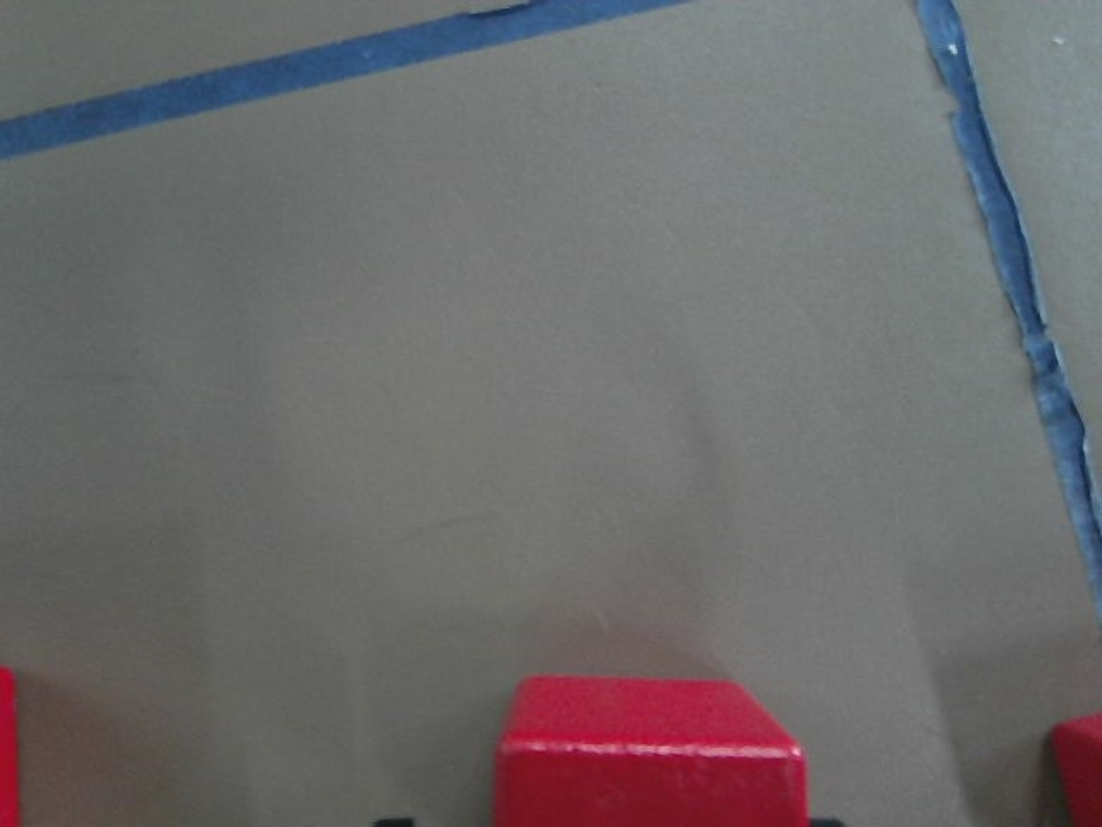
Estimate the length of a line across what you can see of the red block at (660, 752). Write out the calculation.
True size ≈ 4.8 cm
Opposite edges: (498, 752), (801, 752)
Size in the image = 801 − 498 = 303 px
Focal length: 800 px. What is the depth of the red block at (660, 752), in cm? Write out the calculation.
Distance from the camera = focal length × true size ÷ size in the image = 800 × 4.8 ÷ 303 = 12.7 cm
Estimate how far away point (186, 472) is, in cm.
18.5
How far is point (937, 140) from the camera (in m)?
0.190
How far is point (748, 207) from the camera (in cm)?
18.9
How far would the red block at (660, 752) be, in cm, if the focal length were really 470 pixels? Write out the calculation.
Distance from the camera = focal length × true size ÷ size in the image = 470 × 4.8 ÷ 303 = 7.4 cm
